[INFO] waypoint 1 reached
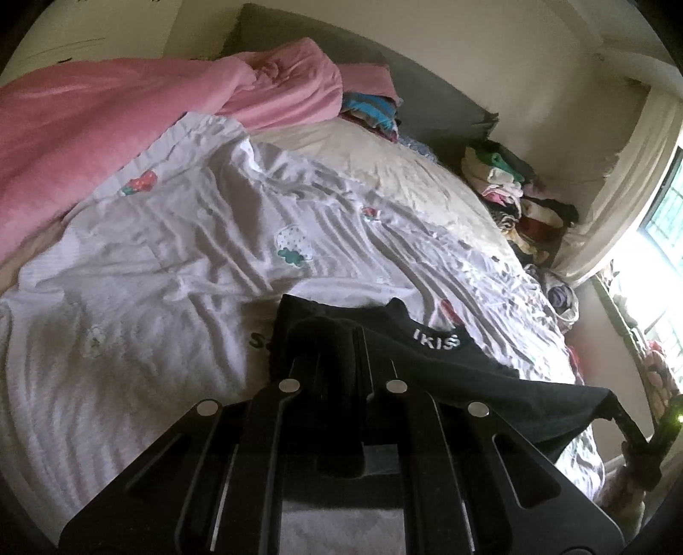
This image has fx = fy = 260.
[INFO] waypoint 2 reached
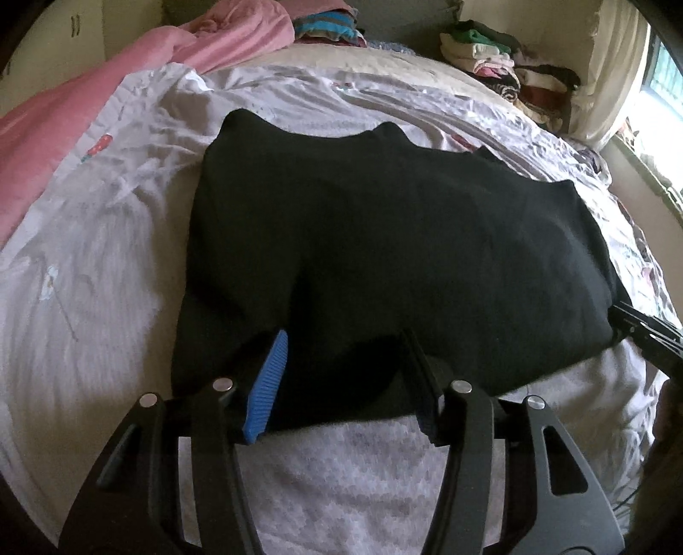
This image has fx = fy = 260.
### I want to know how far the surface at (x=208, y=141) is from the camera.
about 22.0cm

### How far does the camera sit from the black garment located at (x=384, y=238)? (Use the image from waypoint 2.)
about 14.8cm

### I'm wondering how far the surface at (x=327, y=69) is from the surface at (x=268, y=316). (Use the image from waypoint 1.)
about 134.8cm

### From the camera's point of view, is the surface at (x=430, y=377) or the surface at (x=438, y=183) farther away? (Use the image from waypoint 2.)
the surface at (x=438, y=183)

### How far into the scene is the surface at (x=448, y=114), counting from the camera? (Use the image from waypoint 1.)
about 159.7cm

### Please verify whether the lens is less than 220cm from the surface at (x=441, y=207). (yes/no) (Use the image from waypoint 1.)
yes

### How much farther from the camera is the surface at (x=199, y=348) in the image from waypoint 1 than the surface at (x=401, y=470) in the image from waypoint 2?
12.0cm

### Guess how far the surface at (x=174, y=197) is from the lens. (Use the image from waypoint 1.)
about 34.2cm

